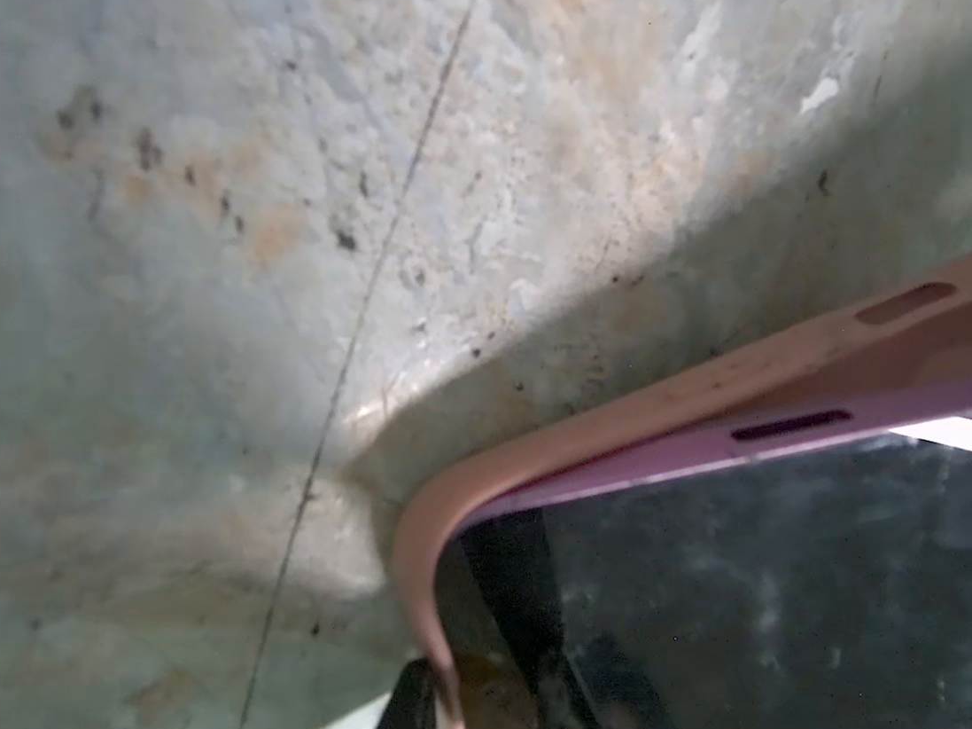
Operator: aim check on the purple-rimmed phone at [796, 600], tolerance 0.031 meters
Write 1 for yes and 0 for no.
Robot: 0
